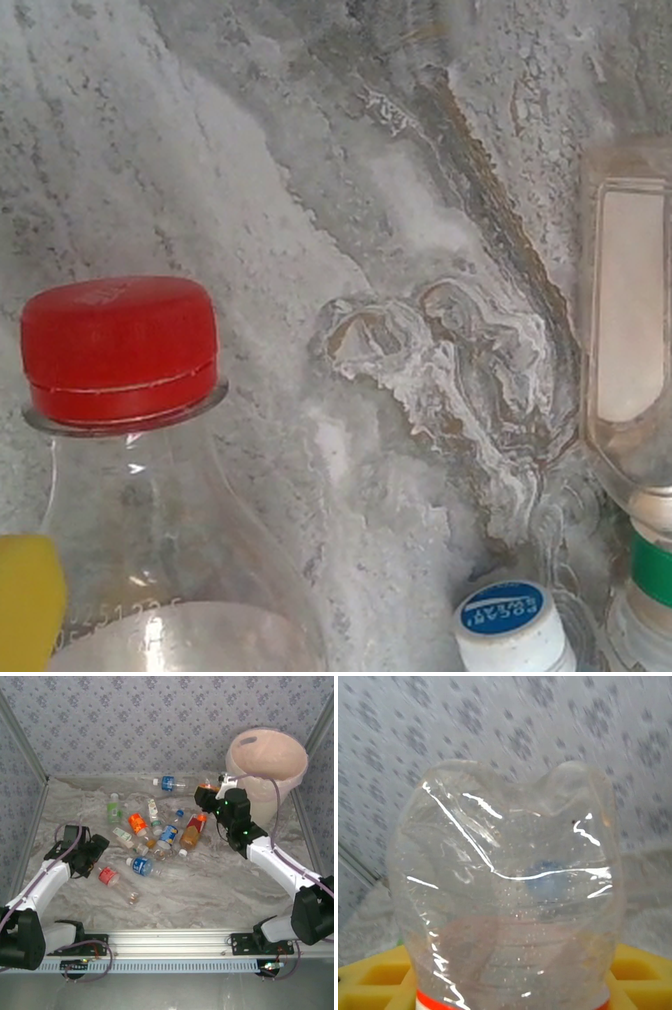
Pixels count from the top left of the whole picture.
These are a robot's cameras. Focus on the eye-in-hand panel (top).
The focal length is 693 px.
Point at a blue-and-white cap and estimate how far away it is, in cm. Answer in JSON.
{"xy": [502, 612], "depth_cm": 19.2}
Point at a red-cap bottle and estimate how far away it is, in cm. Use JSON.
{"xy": [119, 352], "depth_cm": 10.1}
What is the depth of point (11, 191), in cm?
12.9
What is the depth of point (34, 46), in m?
0.126
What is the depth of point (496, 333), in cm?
19.3
